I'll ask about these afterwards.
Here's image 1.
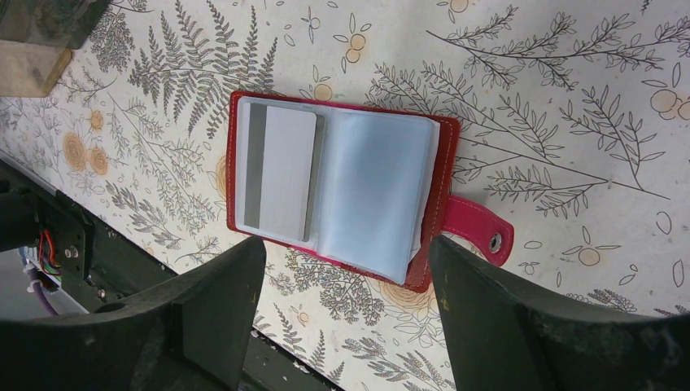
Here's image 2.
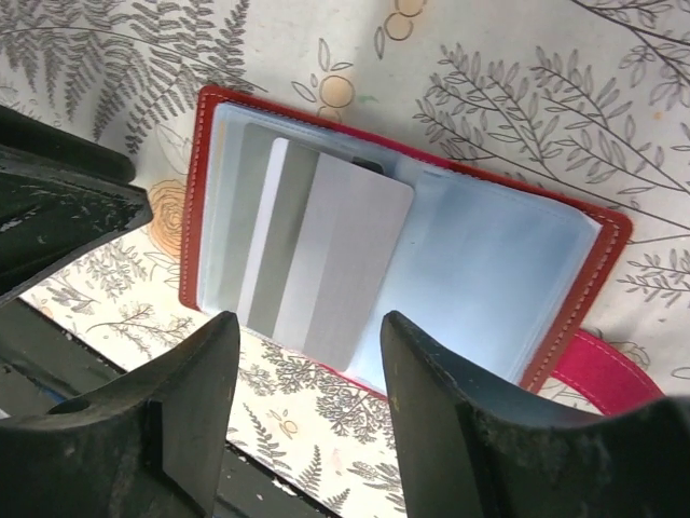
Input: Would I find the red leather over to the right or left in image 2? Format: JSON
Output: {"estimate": "right"}
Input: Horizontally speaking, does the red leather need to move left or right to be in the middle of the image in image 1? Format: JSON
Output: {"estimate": "left"}
